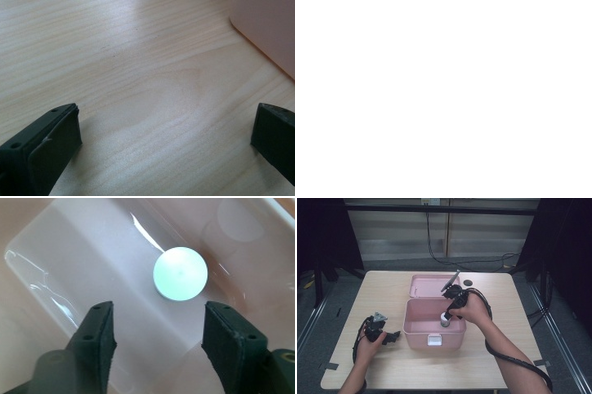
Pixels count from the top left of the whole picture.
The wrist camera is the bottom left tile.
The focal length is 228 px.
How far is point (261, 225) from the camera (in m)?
0.112
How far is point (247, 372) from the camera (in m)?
0.073
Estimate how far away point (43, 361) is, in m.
0.068
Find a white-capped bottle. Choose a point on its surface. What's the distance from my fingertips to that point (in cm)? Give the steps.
Where the fingertips would meet: pixel (157, 318), depth ≈ 11.2 cm
White-capped bottle: pixel (180, 274), depth ≈ 16.7 cm
Ahead = object depth - fingertip depth = 16.7 - 11.2 = 5.5 cm
Right of the fingertips ≈ 2.2 cm
Down from the fingertips ≈ -2.9 cm
Straight-line distance = √(ahead² + right² + down²) = √(5.5² + 2.2² + (-2.9)²) = 6.6 cm
